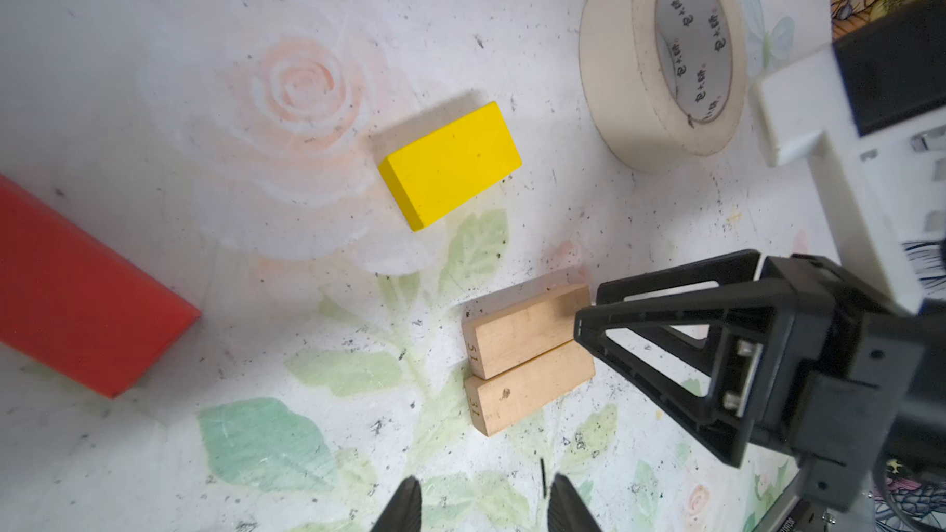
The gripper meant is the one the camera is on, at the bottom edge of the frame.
required lateral move for the tape roll	right
depth at the tape roll	25 cm
up/down move to align with the tape roll (tool frame)	12 cm up
